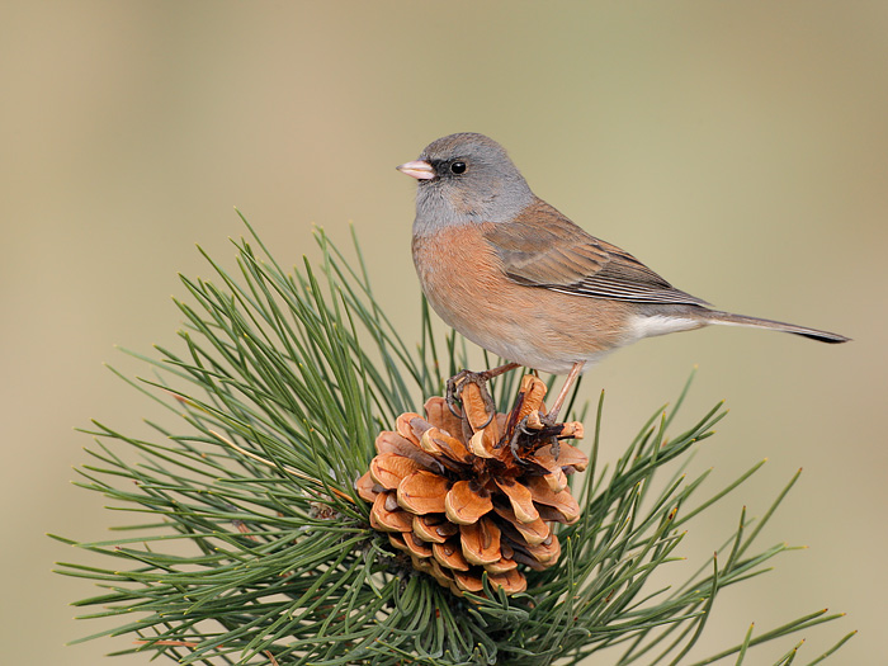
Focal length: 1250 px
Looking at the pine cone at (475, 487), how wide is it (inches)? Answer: About 2.6 in
